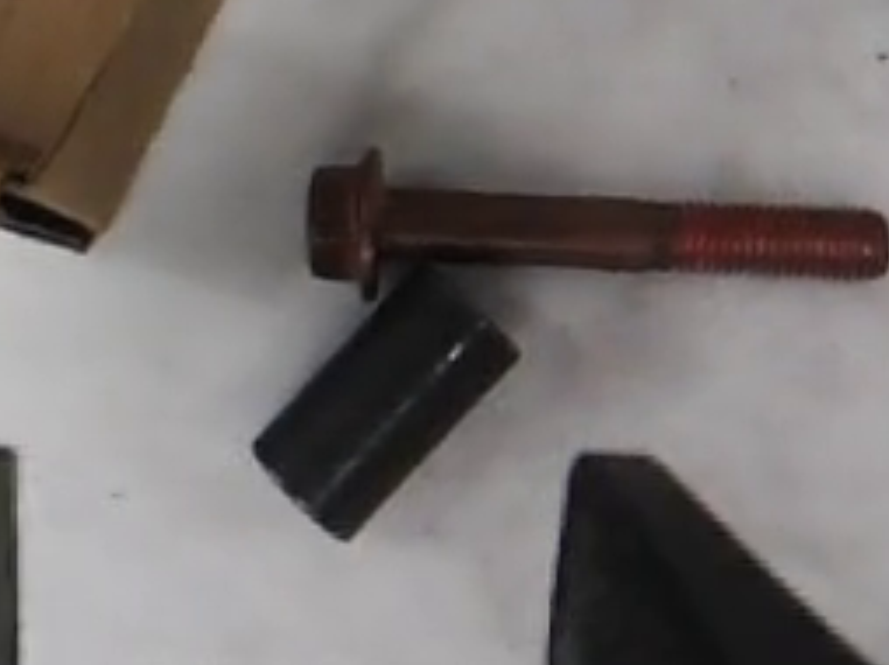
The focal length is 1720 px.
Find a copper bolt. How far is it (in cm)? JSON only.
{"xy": [589, 232], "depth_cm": 22.6}
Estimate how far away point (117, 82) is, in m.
0.22
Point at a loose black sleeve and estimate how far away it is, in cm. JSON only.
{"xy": [379, 400], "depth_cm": 22.0}
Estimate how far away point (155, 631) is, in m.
0.23
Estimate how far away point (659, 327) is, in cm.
23.1
